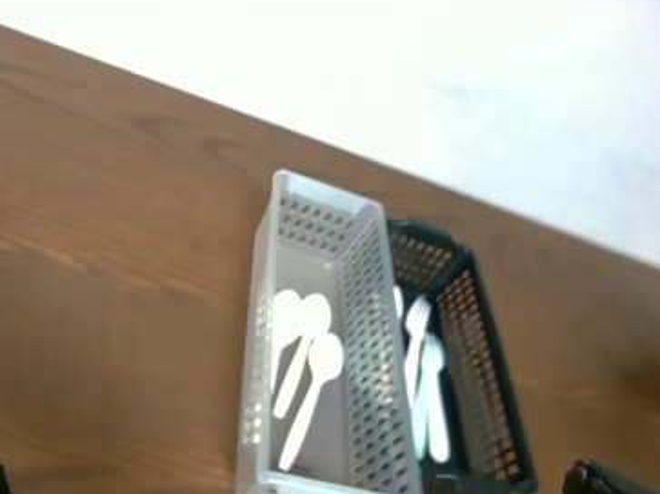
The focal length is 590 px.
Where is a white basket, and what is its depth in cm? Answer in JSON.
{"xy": [315, 233], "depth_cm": 66.0}
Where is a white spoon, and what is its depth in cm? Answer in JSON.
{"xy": [326, 355], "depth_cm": 58.5}
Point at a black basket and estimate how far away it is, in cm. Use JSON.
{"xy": [468, 333], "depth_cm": 62.1}
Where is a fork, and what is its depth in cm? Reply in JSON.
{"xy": [419, 309], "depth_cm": 67.9}
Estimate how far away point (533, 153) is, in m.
0.842
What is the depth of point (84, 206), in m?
0.598
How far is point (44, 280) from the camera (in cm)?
52.4
